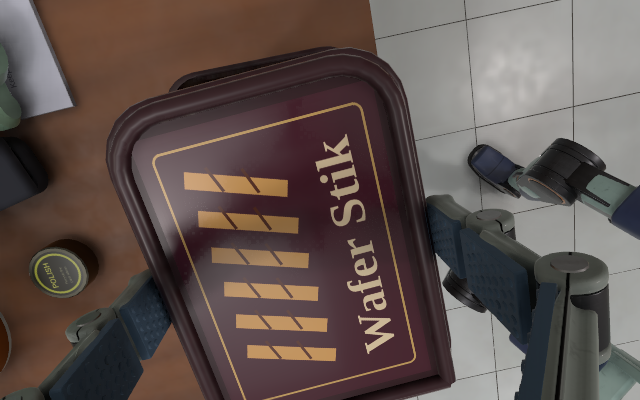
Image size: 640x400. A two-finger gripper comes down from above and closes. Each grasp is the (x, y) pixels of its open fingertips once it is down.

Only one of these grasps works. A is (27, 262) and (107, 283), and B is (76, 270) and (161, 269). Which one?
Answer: A

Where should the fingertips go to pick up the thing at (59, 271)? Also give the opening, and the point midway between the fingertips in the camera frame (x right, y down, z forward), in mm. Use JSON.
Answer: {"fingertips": [[38, 237], [97, 292]], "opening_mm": 75, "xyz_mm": [-247, 64, 371]}

